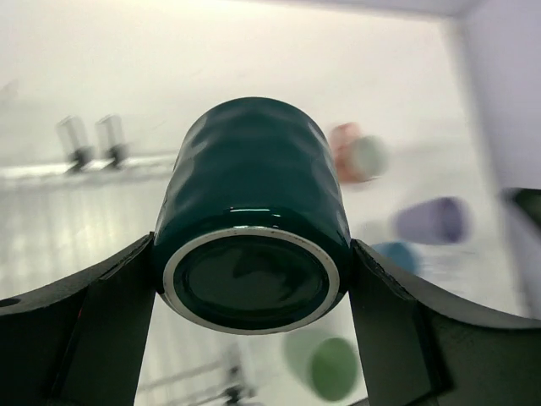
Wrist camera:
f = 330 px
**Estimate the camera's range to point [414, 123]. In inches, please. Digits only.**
27.0

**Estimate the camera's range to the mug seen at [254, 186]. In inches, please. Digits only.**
4.5

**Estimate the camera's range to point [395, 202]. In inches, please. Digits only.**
24.7

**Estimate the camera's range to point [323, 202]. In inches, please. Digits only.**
4.8

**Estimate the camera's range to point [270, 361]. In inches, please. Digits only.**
19.2

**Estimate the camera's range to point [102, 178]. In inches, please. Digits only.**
17.6

